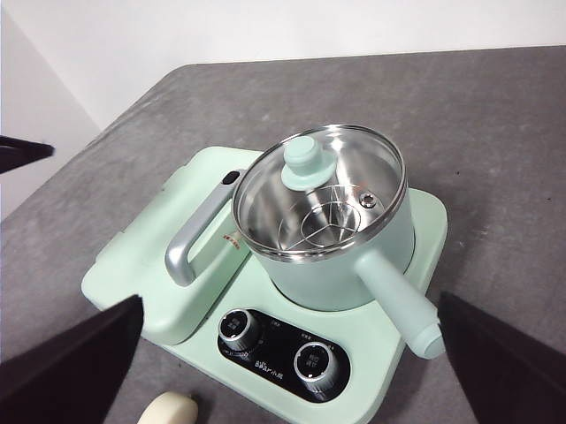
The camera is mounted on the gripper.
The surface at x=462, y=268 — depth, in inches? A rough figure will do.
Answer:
16 inches
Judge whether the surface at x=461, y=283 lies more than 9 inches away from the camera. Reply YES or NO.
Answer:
YES
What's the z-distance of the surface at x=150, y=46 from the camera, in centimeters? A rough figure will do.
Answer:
110 centimeters
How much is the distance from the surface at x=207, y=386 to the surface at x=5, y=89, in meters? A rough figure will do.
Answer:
1.42 meters
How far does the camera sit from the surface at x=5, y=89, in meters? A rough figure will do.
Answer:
1.35 meters
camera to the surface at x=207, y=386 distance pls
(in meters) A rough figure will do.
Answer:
0.42 meters
